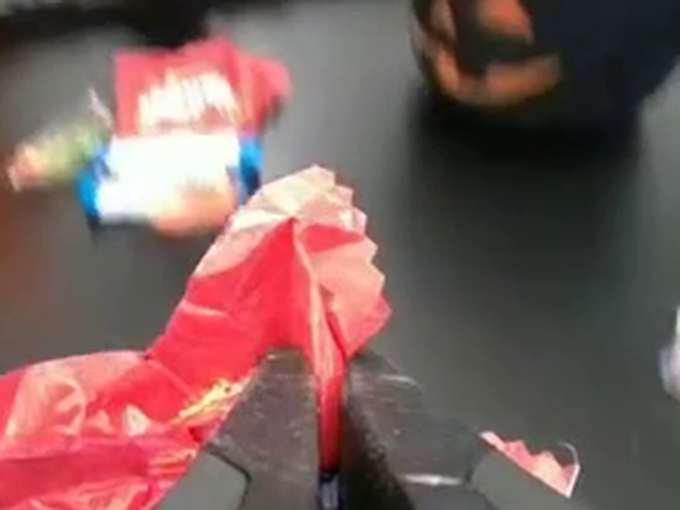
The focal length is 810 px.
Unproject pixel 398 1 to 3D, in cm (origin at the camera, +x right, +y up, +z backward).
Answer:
(4.0, 18.0, -58.6)

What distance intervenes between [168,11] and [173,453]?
514 mm

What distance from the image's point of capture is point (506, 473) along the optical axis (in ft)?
0.24

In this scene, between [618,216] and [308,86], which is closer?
[618,216]

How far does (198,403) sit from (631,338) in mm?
304

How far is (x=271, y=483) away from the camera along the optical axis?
6.8cm

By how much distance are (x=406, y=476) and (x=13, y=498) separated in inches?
2.99

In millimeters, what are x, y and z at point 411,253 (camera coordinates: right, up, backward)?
(34, 1, -417)

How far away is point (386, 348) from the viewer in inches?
14.75

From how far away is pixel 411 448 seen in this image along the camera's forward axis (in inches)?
3.02

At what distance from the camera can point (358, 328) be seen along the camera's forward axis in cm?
11.1

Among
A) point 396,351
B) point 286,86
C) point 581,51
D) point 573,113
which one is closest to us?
point 396,351

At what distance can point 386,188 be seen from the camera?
0.45 metres

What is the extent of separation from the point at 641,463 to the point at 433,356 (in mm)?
93

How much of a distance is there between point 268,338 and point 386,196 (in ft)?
1.10

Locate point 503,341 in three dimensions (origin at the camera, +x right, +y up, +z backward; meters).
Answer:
(0.073, -0.039, -0.381)

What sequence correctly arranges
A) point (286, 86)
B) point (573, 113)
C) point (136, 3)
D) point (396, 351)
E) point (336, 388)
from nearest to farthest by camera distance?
point (336, 388) < point (396, 351) < point (573, 113) < point (286, 86) < point (136, 3)

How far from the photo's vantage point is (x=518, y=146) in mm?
477

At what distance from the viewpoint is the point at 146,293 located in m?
0.39

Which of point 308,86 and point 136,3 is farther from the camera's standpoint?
point 136,3

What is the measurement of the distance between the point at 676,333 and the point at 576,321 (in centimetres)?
4.2

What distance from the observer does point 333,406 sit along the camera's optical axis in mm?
92
